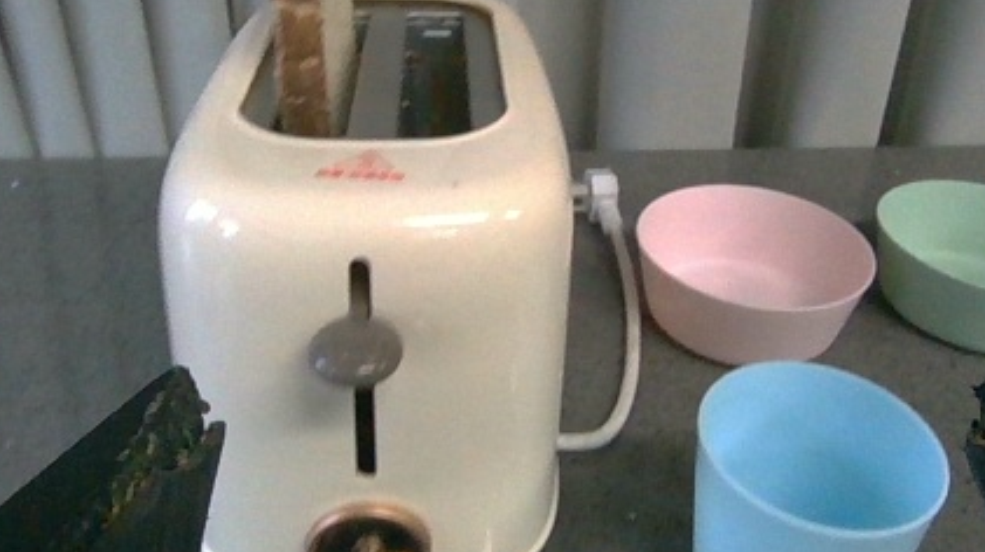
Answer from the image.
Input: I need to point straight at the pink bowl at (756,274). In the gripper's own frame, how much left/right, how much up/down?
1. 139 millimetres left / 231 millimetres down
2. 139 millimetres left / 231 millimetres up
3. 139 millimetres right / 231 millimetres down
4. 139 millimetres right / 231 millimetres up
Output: 3
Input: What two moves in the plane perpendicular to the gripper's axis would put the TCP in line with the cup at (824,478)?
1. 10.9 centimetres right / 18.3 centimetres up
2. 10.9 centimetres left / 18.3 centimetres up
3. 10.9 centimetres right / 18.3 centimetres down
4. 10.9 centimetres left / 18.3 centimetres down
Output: 3
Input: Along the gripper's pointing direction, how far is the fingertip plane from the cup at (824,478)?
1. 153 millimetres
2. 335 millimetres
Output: 1
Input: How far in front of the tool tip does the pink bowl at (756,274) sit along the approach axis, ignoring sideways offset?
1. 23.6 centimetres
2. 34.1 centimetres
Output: 2
